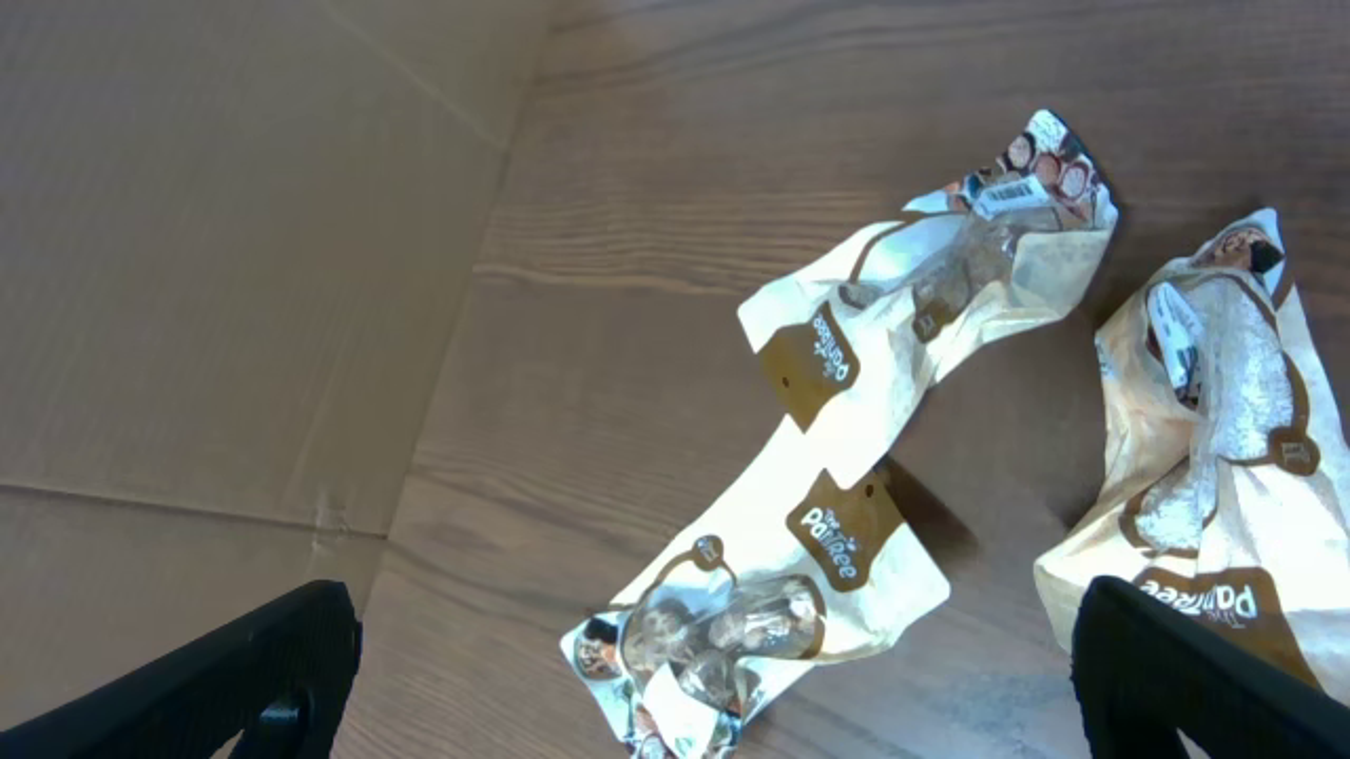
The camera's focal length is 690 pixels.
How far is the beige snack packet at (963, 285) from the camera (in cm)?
37.4
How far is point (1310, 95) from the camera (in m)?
0.352
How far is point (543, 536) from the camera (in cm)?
52.3
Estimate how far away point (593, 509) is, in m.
0.505
